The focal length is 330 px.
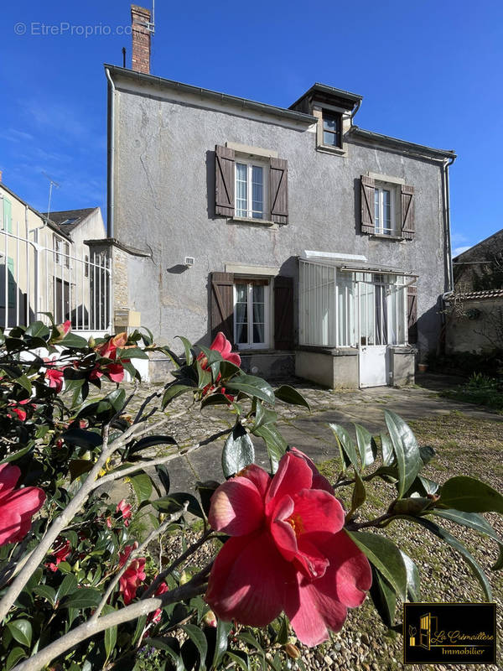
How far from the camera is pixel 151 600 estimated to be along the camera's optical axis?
41 centimetres

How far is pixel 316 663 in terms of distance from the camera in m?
1.16

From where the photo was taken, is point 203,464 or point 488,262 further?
point 488,262

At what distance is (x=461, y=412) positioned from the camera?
495cm

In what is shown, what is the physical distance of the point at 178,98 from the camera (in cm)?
708

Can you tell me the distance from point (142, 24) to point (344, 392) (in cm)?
884

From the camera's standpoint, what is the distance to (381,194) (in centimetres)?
914

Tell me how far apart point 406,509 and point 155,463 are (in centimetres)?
42

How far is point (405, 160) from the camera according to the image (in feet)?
30.2

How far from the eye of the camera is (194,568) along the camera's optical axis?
145 centimetres

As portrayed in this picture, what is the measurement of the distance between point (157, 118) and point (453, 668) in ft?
28.1

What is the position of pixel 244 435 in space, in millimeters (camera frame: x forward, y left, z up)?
(580, 12, -175)

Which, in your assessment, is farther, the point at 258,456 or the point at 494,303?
the point at 494,303

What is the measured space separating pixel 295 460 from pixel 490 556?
6.73 feet

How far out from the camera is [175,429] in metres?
3.71

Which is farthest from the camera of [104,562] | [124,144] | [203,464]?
[124,144]

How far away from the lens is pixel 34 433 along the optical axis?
1023mm

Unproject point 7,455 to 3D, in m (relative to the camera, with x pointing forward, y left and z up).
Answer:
(0.94, 0.69, -0.34)

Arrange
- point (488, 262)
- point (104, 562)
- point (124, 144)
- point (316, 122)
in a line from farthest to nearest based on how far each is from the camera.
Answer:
point (488, 262) → point (316, 122) → point (124, 144) → point (104, 562)

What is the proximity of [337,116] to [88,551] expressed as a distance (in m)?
10.1

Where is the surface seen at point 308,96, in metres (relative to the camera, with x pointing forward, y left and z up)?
(8.20, -1.42, 5.91)

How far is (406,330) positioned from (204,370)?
7.92 meters
